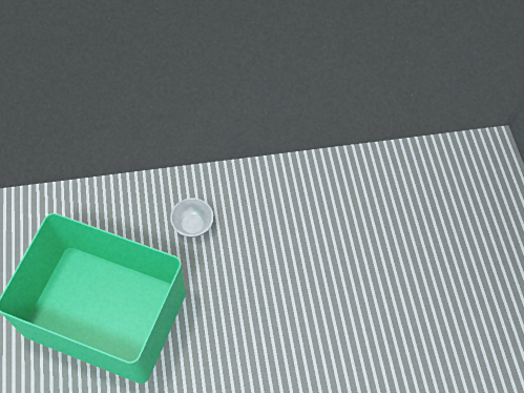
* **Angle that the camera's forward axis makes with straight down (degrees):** 29
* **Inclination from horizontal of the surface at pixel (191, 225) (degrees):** 0
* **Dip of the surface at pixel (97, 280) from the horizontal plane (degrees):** 0
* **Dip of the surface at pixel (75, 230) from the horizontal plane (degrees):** 90
